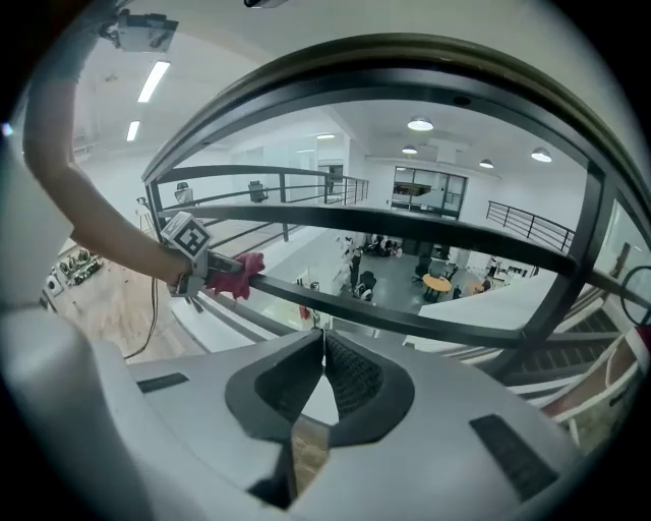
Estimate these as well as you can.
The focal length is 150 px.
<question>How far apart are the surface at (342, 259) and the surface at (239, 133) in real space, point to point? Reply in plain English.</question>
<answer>About 21.0 feet.</answer>
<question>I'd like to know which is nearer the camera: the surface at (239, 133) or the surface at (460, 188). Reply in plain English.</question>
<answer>Should be the surface at (239, 133).</answer>
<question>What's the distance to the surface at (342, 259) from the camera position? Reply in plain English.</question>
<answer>I'd say 15.4 feet.</answer>
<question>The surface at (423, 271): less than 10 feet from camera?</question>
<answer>No</answer>
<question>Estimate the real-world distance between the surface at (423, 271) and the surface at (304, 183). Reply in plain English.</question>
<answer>About 17.9 feet, straight-line.</answer>
